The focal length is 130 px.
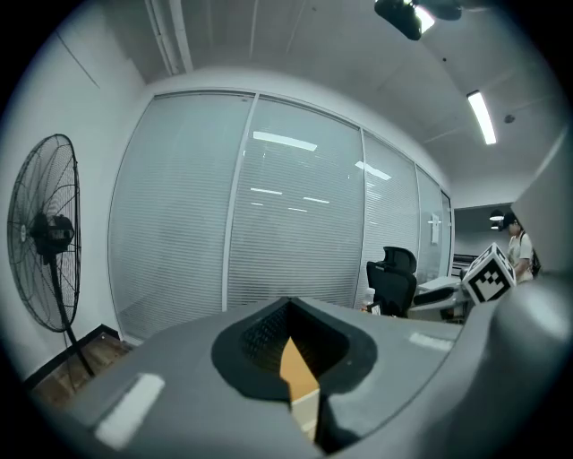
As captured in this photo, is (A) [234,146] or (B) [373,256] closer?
(A) [234,146]

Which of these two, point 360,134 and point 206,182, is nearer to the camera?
point 206,182

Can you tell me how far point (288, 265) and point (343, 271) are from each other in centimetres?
46.3

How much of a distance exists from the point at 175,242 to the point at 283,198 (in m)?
0.790

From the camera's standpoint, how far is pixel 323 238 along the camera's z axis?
987 millimetres

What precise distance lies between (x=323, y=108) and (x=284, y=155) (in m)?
0.737

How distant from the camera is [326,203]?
99.9 centimetres

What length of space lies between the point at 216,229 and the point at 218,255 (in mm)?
170

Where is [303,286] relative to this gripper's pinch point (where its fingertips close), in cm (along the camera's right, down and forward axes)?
(10.7, 35.0, 83.2)

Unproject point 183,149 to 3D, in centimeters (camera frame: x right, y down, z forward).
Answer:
(-76.4, -60.1, 75.6)

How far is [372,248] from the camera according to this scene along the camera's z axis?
3.633 ft

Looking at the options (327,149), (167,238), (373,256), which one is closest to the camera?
(167,238)

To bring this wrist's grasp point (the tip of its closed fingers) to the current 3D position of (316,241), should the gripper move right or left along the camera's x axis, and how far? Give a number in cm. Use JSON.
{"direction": "right", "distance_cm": 20.5}

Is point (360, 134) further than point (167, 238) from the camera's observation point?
Yes

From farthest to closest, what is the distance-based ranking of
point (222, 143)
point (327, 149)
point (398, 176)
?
point (398, 176) → point (327, 149) → point (222, 143)

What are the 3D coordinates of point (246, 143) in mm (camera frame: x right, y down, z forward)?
(-297, -638, 866)

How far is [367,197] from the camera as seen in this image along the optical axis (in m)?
1.100

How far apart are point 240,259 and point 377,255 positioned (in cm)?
118.4

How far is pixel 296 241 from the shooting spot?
3.075ft

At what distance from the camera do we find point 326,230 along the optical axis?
0.994m

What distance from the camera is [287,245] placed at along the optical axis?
0.922m

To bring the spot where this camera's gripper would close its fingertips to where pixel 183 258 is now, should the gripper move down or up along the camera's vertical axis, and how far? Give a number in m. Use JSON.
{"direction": "down", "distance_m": 0.128}

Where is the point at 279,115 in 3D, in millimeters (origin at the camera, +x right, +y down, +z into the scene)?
(-63, -973, 928)

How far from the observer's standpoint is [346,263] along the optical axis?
1.035 meters

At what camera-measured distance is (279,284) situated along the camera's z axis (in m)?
0.903

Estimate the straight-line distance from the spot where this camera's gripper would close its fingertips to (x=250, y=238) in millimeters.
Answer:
797

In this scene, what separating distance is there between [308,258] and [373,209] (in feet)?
2.547
